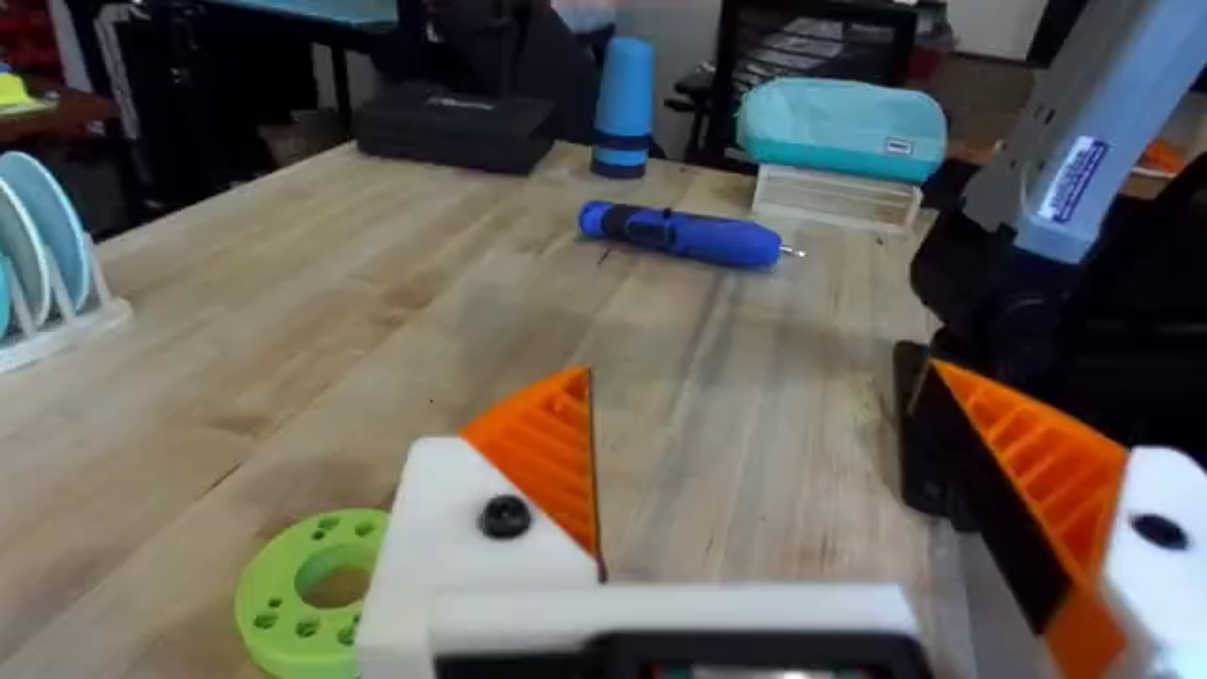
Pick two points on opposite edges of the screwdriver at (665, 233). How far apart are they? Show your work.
Real span: about 20.7 cm
Opposite edges: (577, 221), (780, 249)
Apparent span = sqrt((780 - 577)^2 + (249 - 221)^2) = 205 px
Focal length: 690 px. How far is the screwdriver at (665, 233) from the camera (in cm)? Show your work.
Distance = focal length * real span / apparent span = 690 * 20.7 / 205 = 69.7 cm
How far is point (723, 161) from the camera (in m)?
1.918
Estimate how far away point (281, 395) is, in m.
0.465
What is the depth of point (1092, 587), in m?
0.132
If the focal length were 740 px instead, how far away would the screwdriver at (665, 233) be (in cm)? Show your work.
Distance = focal length * real span / apparent span = 740 * 20.7 / 205 = 74.7 cm
